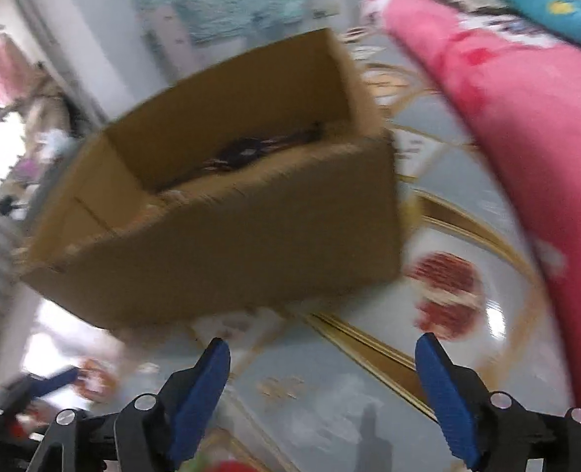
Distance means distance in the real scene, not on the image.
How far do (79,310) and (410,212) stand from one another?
297 mm

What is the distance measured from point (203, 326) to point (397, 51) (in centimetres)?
49.4

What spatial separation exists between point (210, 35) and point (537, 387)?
2365mm

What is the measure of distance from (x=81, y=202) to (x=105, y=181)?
1.90 inches

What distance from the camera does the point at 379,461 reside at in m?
0.128

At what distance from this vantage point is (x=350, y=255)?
172 millimetres

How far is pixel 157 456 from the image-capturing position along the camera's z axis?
0.176 ft

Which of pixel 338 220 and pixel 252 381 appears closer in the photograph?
pixel 338 220

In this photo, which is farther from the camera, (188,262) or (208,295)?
(208,295)

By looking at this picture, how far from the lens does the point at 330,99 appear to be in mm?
311

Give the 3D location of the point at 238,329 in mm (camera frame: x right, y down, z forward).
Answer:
(-39, 67, 212)

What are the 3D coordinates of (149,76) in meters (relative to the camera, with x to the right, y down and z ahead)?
(-0.980, -1.105, 1.724)

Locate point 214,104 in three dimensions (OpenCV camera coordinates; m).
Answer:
(-0.088, -0.149, 0.317)

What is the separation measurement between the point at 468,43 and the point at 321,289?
404 millimetres

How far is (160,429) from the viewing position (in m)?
0.063

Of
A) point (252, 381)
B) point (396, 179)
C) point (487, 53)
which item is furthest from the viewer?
point (487, 53)

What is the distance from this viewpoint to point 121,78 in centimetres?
148.0

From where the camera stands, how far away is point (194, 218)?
0.141 metres

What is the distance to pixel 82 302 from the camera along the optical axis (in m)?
0.212

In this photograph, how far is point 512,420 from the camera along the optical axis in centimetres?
5.1

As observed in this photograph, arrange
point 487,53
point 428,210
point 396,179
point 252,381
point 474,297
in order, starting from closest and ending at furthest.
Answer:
point 396,179, point 474,297, point 252,381, point 428,210, point 487,53

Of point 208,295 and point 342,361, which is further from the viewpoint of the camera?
point 208,295

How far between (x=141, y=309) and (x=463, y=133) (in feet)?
1.154
